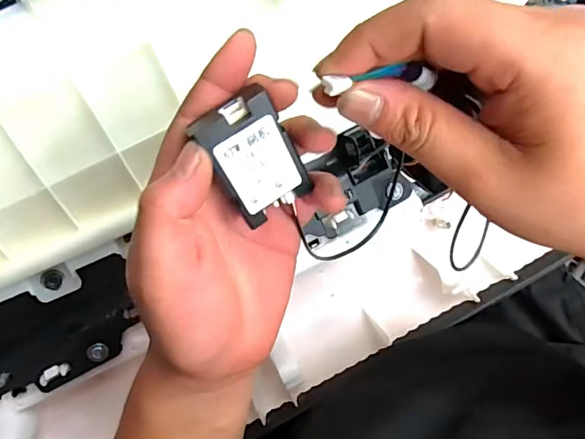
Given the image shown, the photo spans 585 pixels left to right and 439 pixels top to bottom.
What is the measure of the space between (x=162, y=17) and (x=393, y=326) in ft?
0.895

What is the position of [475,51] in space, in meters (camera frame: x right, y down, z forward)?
(0.059, -0.054, 0.148)

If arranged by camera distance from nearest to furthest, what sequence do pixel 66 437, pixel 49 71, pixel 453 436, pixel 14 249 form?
pixel 453 436, pixel 49 71, pixel 14 249, pixel 66 437

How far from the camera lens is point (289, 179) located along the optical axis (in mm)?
220

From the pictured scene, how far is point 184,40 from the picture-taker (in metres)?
0.282

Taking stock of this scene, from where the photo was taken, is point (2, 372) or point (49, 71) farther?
point (2, 372)

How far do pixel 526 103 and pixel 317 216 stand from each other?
20.7 centimetres

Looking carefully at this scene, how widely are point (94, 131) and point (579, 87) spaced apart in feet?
0.846

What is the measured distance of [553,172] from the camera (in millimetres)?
155

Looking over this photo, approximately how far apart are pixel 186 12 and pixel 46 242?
176mm

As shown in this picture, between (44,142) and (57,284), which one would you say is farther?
(57,284)

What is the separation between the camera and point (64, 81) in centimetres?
27.3

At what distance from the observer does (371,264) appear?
15.45 inches

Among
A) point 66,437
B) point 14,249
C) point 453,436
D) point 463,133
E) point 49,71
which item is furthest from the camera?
point 66,437

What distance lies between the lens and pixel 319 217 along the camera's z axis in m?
0.345

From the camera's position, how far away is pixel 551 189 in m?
0.158

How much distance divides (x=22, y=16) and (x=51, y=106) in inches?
1.98

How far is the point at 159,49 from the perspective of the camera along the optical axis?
27.9 cm

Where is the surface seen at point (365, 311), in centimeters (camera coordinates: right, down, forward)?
(6.0, 7.6, 37.7)

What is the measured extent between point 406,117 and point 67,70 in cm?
20.8

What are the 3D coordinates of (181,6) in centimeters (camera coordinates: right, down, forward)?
(-6.7, -12.8, 27.5)

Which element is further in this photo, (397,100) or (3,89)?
(3,89)

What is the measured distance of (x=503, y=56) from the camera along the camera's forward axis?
0.145 meters
